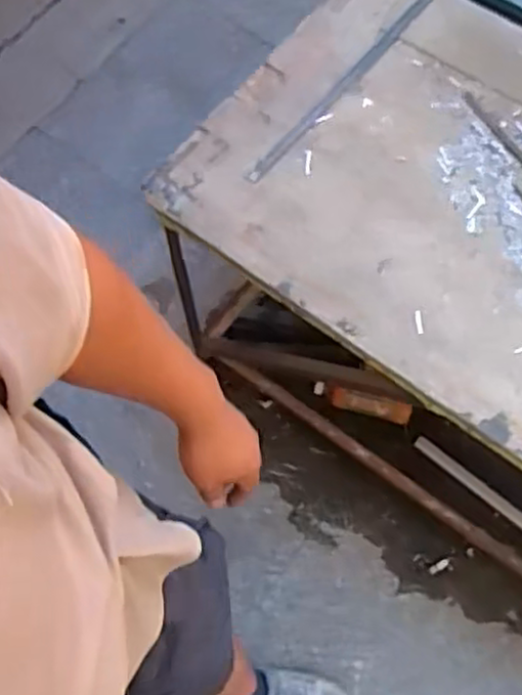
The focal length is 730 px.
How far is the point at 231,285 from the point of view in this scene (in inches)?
66.03

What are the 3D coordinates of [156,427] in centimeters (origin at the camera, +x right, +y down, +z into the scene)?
(-22.7, 17.3, 158.0)

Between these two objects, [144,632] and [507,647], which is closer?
[144,632]

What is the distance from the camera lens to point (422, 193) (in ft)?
3.334

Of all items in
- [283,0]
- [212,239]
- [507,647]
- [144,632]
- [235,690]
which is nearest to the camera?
[144,632]

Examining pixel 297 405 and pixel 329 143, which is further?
pixel 297 405

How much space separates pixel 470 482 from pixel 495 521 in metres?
0.095

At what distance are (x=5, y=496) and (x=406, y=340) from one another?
0.692 meters

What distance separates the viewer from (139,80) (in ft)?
6.175

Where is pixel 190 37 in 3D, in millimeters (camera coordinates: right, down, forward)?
(-183, -814, 1946)

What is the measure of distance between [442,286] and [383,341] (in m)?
0.122

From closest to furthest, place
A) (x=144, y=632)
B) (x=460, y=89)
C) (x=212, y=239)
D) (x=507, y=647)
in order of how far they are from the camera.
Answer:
1. (x=144, y=632)
2. (x=212, y=239)
3. (x=460, y=89)
4. (x=507, y=647)

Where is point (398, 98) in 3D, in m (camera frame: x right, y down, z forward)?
(0.201, -0.362, 1.069)

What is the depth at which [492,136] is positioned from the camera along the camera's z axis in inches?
41.64

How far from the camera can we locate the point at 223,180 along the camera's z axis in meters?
1.004

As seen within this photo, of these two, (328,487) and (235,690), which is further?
(328,487)

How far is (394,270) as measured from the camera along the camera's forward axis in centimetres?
95.1

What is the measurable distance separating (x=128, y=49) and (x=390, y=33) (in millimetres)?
1045

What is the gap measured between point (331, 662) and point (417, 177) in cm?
95.1

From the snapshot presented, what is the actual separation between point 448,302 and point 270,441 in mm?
709

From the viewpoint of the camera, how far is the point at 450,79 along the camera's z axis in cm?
107.9

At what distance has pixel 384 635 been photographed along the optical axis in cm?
143.6

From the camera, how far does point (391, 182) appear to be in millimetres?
1017
